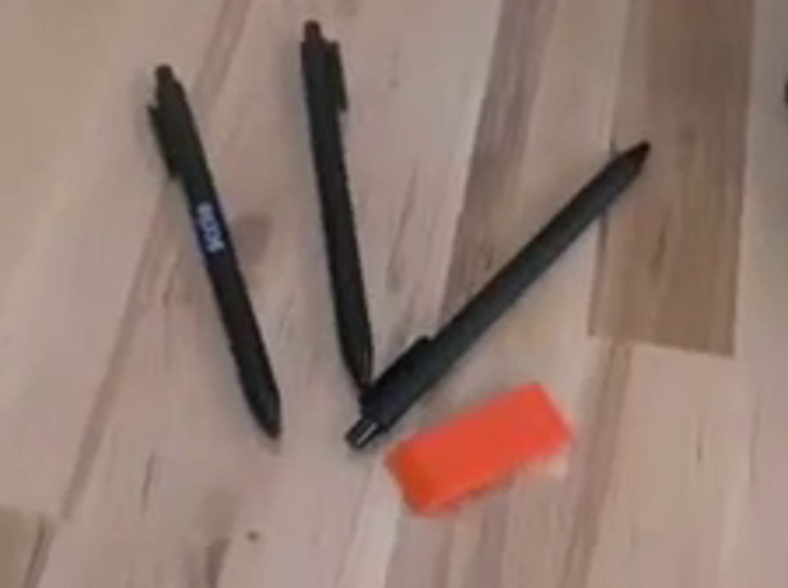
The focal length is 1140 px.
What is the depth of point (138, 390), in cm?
33.3
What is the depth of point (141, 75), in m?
0.390
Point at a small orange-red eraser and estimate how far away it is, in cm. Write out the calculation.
Location: (502, 435)
Endpoints: (399, 487), (558, 412)
Size in pixels = sqrt((558 - 399)**2 + (487 - 412)**2) = 176 px
Real size ~ 5.0 cm
Distance = focal length * real size / size in pixels = 1140 * 5.0 / 176 = 32.4 cm
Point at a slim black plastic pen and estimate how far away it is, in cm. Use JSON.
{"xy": [323, 61], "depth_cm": 38.1}
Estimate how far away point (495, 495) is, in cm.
31.5
